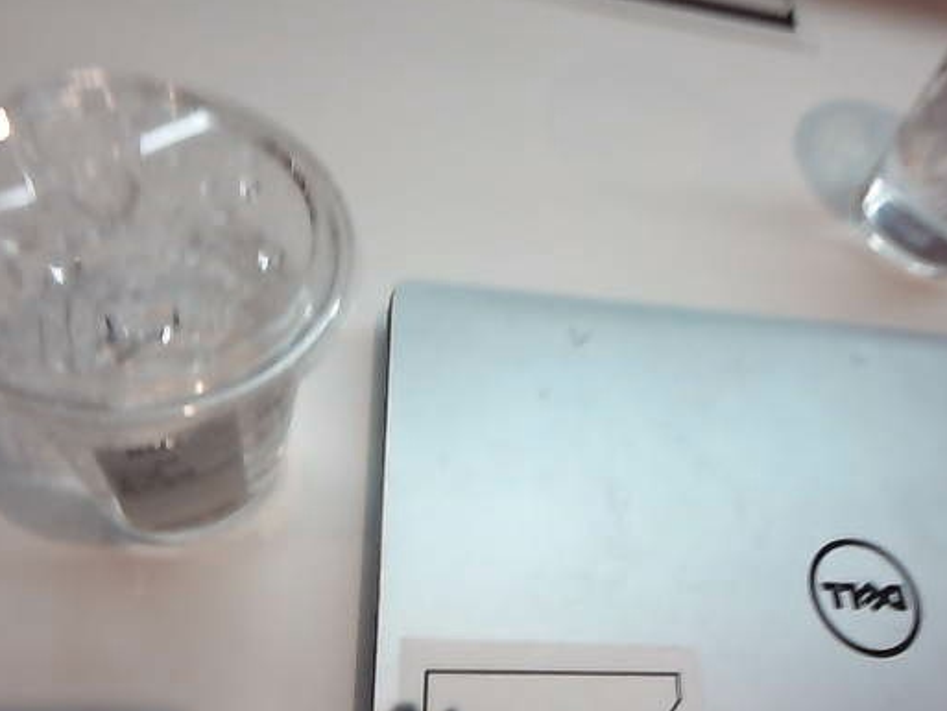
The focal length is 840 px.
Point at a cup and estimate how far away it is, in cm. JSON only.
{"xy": [131, 250], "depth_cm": 18.6}
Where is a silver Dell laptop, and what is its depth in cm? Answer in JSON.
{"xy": [833, 508], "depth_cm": 30.1}
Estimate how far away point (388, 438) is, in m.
0.278
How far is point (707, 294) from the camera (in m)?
0.370
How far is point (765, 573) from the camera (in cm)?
28.2
